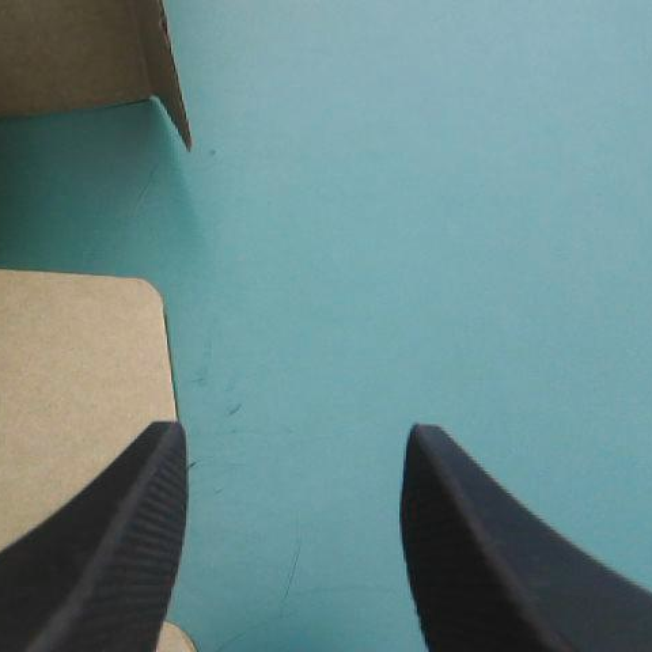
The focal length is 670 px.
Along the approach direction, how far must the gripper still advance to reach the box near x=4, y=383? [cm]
18.2

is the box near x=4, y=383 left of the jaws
Yes

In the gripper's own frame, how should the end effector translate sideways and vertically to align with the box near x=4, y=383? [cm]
left by 13.7; down by 8.0

